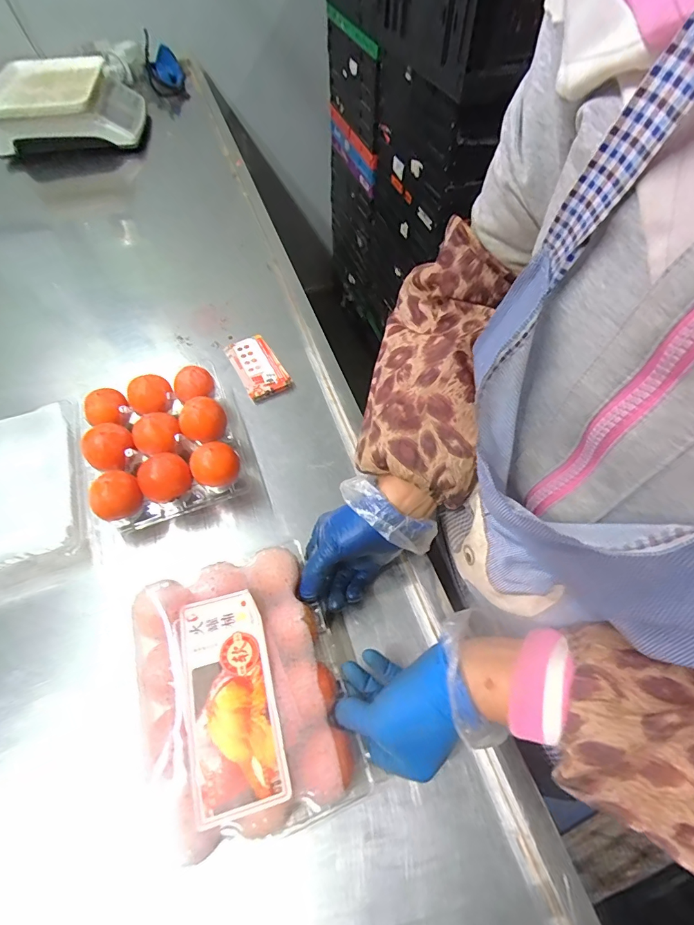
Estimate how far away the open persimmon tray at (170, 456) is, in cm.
45.0
